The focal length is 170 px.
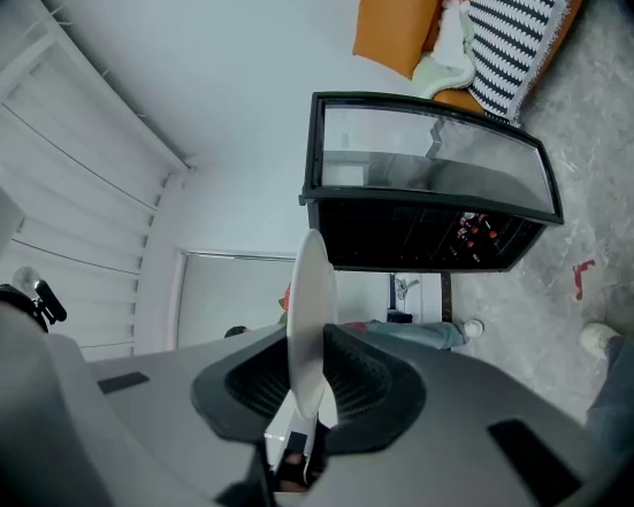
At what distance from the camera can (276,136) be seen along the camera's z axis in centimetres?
135.1

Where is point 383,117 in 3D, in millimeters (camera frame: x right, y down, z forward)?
(207, -406, 423)

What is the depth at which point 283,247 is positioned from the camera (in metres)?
1.312

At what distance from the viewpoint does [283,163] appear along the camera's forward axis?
4.955 ft

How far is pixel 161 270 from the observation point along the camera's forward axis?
4.517 feet

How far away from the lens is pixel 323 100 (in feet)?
1.390

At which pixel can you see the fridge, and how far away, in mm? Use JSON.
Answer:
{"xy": [428, 224], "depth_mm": 772}

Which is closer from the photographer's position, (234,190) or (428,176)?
(428,176)

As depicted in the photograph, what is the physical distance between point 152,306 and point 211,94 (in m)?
1.932

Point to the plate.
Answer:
[310,328]

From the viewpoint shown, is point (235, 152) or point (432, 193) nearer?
point (432, 193)

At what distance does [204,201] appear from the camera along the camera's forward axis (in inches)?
59.33

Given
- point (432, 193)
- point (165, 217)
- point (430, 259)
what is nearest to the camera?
point (432, 193)

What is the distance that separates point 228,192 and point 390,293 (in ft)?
5.676

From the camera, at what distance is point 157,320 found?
1265 mm

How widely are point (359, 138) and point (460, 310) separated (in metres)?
1.330

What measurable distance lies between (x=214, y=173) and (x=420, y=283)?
220.4 centimetres

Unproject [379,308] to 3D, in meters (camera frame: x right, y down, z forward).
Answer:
(0.485, 0.435, 1.308)

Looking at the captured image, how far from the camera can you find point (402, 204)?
1.247ft
